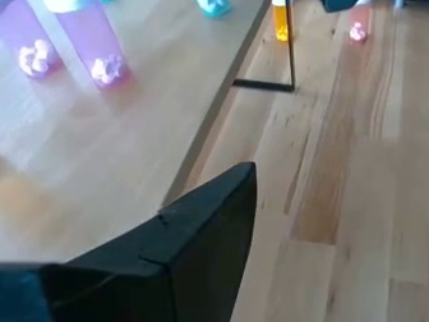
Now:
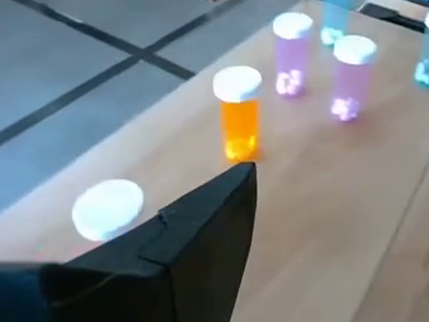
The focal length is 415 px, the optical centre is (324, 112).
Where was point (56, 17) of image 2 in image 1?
out of view
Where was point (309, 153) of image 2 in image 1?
[62, 135]
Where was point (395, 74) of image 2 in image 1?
[178, 13]
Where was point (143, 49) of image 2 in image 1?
hidden
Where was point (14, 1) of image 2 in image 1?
out of view
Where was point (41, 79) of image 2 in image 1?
out of view
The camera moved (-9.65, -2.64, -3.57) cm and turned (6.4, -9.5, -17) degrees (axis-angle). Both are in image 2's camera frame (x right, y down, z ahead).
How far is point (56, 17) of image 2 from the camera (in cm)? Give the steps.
Match in image 1: out of view, so can't triangulate
Estimated depth ≈ 217.3 cm
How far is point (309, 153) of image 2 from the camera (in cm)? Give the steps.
Match in image 1: (62, 135)
Lens distortion: small
With the camera's turn undone = (62, 135) rotated by (-6.4, 9.5, 17) degrees = (146, 115)
Shift in x = 146 − 309 = -163 px
Pixels from centre = 146 − 324 = -178 px
Depth = (focal length × move right − pixels from centre × move ahead) ÷ shift = (415 × (-9.65) − (-178) × (-3.57)) ÷ (-163) = (-4004.75 − 635.46) ÷ (-163) = -4640.21 ÷ (-163) = 28.5 cm
